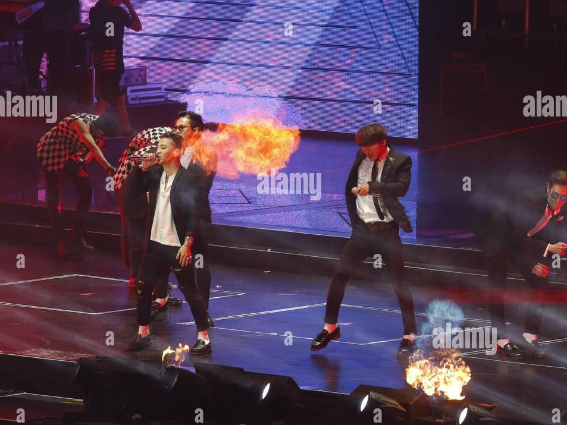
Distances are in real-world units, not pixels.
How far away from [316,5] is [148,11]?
344cm

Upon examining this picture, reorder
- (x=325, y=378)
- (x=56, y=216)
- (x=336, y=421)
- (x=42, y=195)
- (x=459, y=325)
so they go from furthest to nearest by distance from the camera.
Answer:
(x=42, y=195) → (x=56, y=216) → (x=459, y=325) → (x=325, y=378) → (x=336, y=421)

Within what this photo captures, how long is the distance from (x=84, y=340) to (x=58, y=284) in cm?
439

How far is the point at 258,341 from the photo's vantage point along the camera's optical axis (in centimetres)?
1681

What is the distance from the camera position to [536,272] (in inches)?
620

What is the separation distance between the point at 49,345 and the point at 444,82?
1431 cm

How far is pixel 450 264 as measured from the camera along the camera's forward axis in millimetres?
21839

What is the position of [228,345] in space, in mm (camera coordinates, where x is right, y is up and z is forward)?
(-426, -1027, 16501)

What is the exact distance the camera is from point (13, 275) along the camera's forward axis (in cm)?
2160

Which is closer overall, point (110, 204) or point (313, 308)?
point (313, 308)

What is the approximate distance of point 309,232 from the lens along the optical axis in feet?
76.6

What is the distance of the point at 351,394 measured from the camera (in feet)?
40.1

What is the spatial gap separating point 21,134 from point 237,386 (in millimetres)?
21477

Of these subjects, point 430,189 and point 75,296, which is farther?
point 430,189

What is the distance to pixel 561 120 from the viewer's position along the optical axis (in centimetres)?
2838

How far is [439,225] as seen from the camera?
960 inches

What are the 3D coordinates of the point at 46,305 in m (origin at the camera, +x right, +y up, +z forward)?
(-2.11, -0.82, 19.02)

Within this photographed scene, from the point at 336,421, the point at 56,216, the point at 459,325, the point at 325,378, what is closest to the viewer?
the point at 336,421

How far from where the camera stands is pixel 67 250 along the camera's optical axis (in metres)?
23.4

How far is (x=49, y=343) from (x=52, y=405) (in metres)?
2.49

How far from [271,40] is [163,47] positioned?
7.40 feet

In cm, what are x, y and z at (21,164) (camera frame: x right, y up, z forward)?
(-385, 71, 3145)
